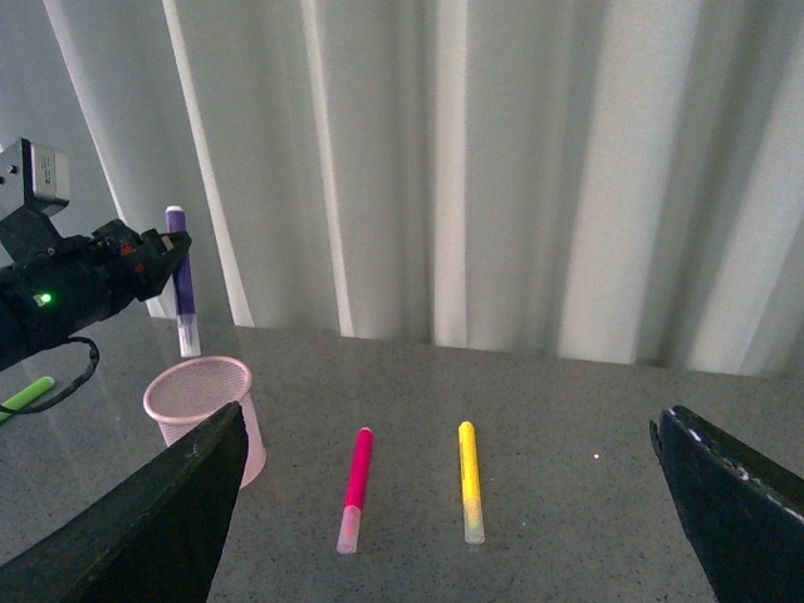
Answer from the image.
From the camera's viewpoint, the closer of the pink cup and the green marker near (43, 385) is the pink cup.
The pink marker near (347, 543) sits 16.0 inches from the camera.
